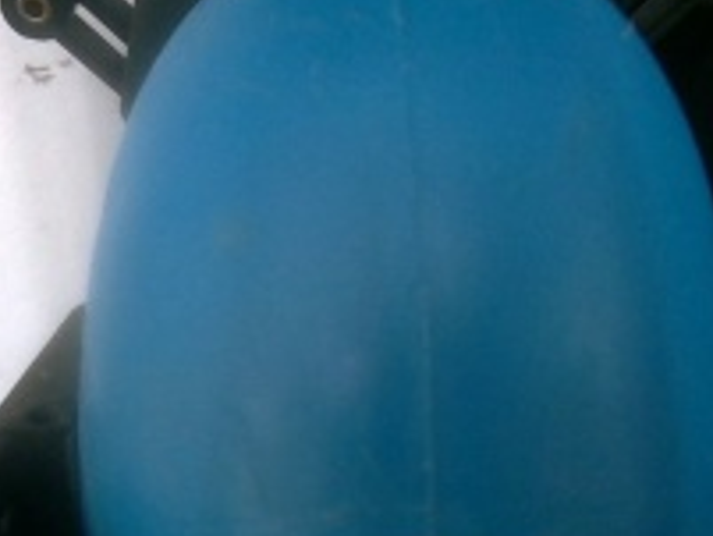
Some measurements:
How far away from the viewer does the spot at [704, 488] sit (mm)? About 68 millimeters.
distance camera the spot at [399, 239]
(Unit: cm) About 6.5 centimeters.
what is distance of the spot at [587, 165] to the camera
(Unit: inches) About 2.7 inches.
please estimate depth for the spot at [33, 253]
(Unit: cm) About 26.7 centimeters.
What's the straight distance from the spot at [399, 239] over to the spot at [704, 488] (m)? About 0.034 meters.
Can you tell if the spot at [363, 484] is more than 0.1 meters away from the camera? Nope.
